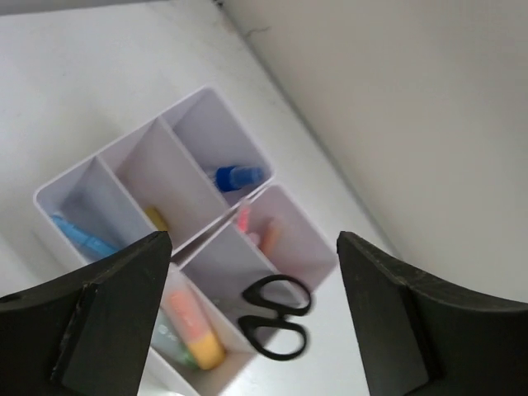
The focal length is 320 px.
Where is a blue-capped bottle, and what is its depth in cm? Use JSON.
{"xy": [233, 177], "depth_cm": 28.0}
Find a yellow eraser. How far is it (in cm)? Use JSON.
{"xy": [153, 209], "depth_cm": 32.6}
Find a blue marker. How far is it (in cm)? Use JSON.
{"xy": [79, 237], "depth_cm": 27.2}
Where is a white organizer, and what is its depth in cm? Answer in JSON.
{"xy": [154, 167], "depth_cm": 28.6}
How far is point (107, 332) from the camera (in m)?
0.09
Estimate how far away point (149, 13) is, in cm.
43.3
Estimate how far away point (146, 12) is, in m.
0.43
